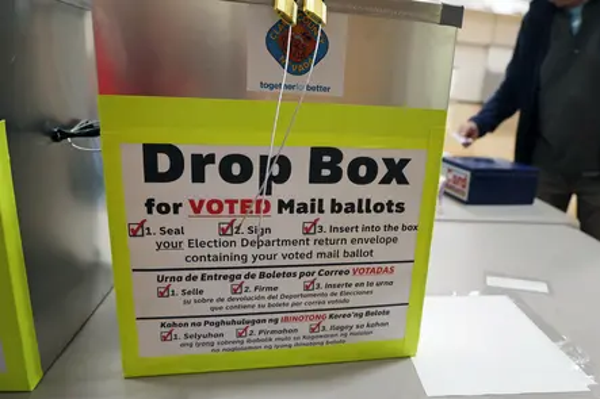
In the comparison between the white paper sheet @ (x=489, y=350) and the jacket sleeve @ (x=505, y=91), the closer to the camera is the white paper sheet.
